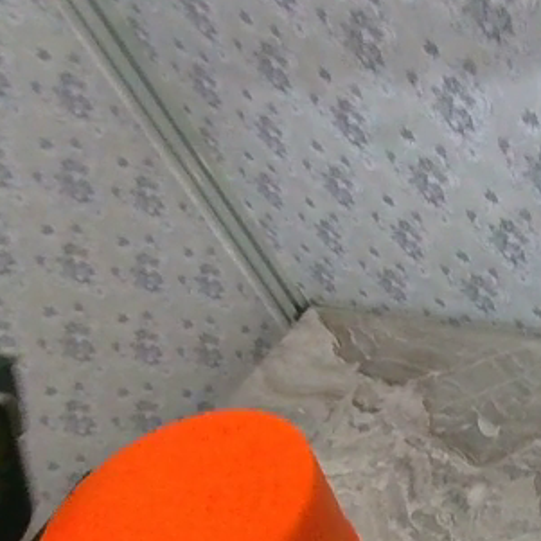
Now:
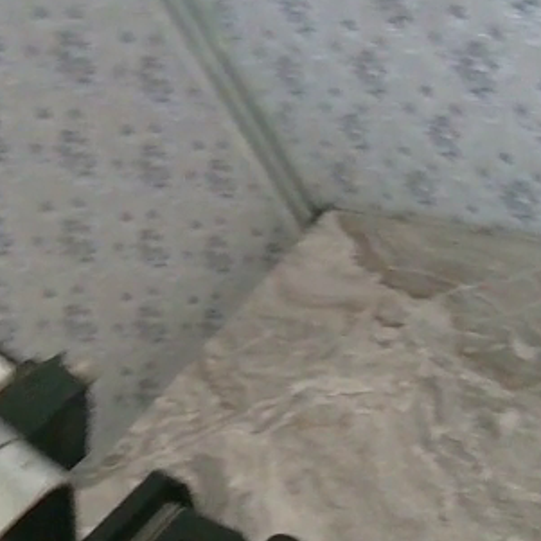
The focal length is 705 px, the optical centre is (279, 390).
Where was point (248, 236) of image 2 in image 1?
[238, 333]
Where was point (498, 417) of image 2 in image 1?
[466, 492]
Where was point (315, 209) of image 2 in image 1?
[299, 307]
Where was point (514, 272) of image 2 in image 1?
[479, 358]
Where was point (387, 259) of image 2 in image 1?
[364, 350]
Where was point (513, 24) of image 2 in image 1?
[455, 144]
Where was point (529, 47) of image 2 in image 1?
[471, 163]
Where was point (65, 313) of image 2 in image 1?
[66, 409]
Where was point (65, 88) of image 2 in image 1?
[67, 207]
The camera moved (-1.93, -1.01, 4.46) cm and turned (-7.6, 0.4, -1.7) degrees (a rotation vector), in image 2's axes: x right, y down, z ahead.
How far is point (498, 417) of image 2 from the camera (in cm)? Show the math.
Same point in image 1: (466, 492)
Lens distortion: small
Corrected for the turn = (466, 492) rotated by (7.6, -0.4, 1.7) degrees = (457, 403)
Parallax in x = 457 - 498 = -41 px
Pixels from centre = 457 - 279 = 178 px
Depth = (focal length * move right - pixels from centre * move ahead) / parallax = (705 * (-1.93) - 178 * 4.46) / (-41) = (-1360.65 - 793.88) / (-41) = -2154.53 / (-41) = 52.5 cm
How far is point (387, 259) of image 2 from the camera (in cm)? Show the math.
Same point in image 1: (364, 350)
Lens distortion: small
Corrected for the turn = (364, 350) rotated by (7.6, -0.4, 1.7) degrees = (363, 258)
Parallax in x = 363 - 387 = -24 px
Pixels from centre = 363 - 279 = 84 px
Depth = (focal length * move right - pixels from centre * move ahead) / parallax = (705 * (-1.93) - 84 * 4.46) / (-24) = (-1360.65 - 374.64) / (-24) = -1735.29 / (-24) = 72.3 cm
